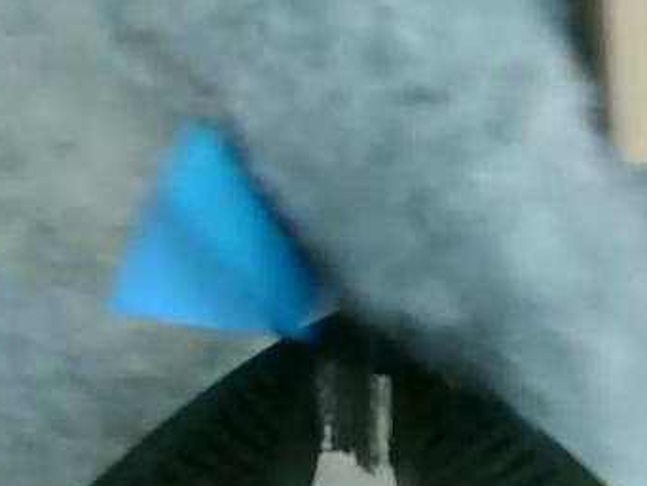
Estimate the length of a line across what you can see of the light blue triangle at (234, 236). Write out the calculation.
True span ~ 2.5 cm
Endpoints: (219, 328), (246, 167)
Span in pixels = sqrt((246 - 219)**2 + (328 - 167)**2) = 163 px
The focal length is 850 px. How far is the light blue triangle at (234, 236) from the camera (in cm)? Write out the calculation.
Depth = focal length * true span / span in pixels = 850 * 2.5 / 163 = 13.0 cm
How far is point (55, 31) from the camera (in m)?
0.12
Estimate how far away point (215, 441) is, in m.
0.10
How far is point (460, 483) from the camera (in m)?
0.10
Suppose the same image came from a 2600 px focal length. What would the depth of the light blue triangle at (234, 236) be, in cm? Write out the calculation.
Depth = focal length * true span / span in pixels = 2600 * 2.5 / 163 = 39.9 cm
